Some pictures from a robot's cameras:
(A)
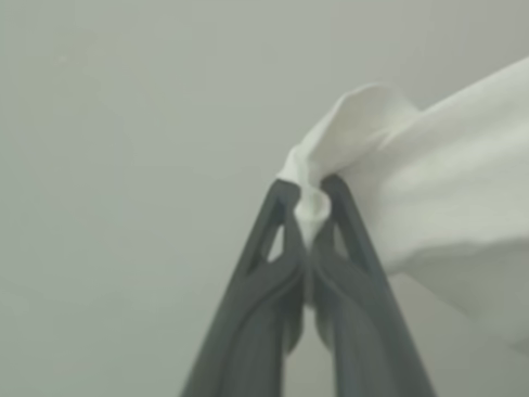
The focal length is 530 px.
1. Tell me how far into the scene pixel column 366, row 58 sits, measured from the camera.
475 millimeters
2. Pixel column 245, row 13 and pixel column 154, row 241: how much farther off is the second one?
79 millimeters
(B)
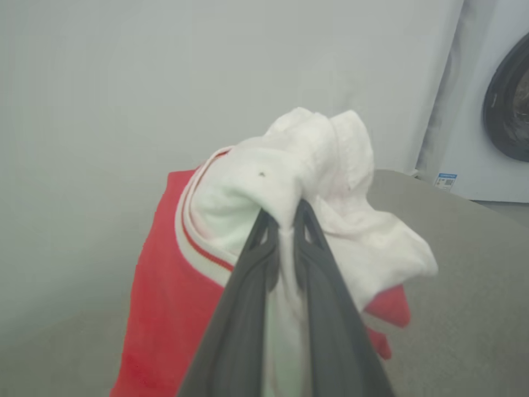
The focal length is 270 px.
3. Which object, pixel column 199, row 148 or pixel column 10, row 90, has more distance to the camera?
Pixel column 199, row 148
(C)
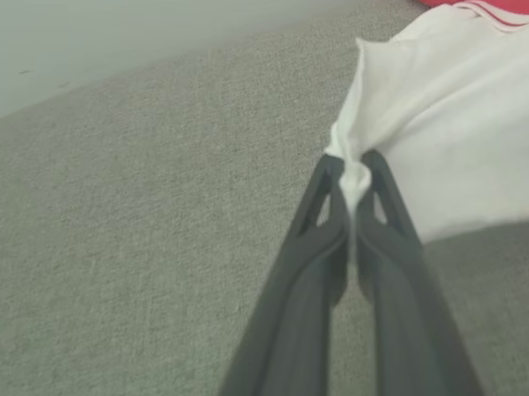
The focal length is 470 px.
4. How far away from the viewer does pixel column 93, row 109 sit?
323 millimeters
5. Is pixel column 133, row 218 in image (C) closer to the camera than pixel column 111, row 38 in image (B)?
Yes
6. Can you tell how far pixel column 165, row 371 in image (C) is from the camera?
186 millimeters
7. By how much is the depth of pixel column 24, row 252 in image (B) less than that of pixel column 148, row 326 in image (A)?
154 millimeters
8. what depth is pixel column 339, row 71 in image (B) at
601 millimeters
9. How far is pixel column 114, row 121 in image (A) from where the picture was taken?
514 millimeters
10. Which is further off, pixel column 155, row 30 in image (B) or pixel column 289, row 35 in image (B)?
Pixel column 289, row 35 in image (B)
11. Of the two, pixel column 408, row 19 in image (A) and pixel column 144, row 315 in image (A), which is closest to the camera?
Pixel column 408, row 19 in image (A)
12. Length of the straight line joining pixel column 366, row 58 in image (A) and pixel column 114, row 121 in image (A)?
243 millimeters
